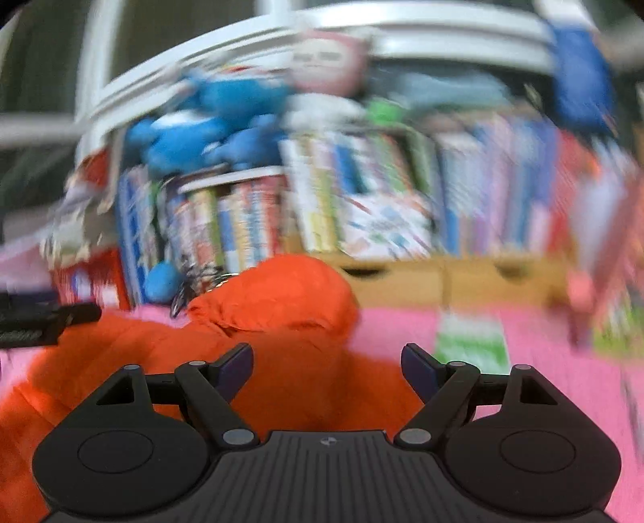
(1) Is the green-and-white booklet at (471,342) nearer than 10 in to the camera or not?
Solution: No.
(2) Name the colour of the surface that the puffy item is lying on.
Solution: Pink
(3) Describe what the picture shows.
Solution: A black gripper faces a puffy orange item on a pink surface, with a row of books topped by blue and pink plush toys behind it, in front of a white-framed window.
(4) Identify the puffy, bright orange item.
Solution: It looks like a padded jacket or a similar piece of quilted fabric.
